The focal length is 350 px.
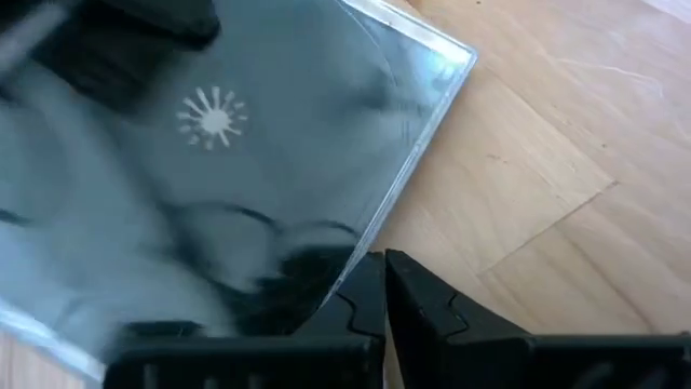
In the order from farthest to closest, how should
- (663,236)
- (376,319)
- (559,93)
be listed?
1. (559,93)
2. (663,236)
3. (376,319)

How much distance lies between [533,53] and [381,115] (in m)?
0.054

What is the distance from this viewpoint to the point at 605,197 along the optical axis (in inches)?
3.67

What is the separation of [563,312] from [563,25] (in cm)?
9.1

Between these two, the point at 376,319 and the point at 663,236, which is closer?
the point at 376,319

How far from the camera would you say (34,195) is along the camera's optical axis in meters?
0.140

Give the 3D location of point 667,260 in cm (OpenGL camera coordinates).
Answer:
(7.7, -1.5, -8.4)

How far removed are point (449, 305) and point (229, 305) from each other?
82 mm

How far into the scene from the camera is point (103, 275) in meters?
0.135

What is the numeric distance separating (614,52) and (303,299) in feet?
0.403

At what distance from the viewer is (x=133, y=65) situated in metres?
0.140

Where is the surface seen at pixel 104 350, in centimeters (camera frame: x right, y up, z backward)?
(-9.3, -5.8, -13.1)

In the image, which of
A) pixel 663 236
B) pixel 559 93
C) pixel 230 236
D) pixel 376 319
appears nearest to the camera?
pixel 376 319

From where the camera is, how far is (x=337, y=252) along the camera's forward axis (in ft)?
0.382

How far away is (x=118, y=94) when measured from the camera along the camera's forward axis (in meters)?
0.141

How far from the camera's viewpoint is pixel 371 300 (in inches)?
2.83

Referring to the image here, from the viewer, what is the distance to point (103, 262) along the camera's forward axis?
136 mm

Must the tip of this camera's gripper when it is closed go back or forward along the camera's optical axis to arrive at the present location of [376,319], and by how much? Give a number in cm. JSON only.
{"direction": "back", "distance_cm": 4.5}

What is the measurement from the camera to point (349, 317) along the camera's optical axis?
0.065 m

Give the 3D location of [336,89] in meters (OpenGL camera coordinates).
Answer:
(-0.004, 0.041, -0.131)

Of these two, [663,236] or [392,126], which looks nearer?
[663,236]

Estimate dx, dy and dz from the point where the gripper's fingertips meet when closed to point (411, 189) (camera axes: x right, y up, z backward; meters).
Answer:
(0.011, 0.022, -0.006)

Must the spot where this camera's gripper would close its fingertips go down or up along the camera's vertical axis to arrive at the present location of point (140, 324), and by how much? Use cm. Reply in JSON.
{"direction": "down", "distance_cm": 2.8}

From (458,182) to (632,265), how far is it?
1.92 inches

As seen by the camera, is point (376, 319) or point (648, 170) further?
point (648, 170)

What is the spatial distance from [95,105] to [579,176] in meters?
0.177

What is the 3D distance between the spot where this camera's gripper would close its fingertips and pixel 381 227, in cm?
1.1
